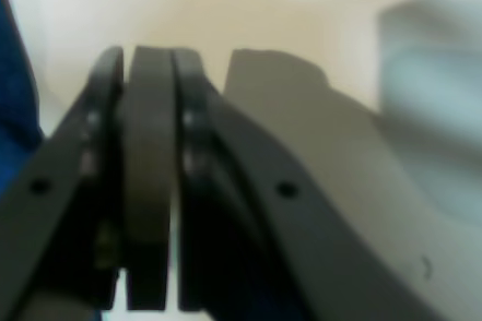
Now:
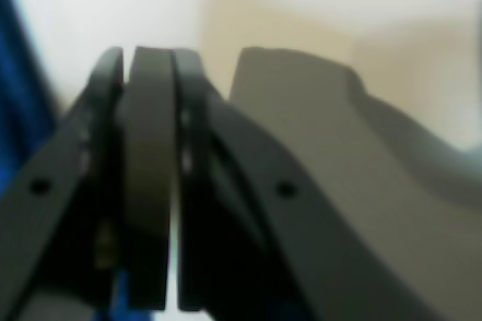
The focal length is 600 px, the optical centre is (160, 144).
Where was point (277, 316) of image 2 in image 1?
on the gripper
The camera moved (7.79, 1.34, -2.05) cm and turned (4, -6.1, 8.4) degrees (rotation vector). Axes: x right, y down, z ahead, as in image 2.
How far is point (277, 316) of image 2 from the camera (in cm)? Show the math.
In image 1: it moves with the camera, so can't triangulate
Depth ~ 7.2 cm
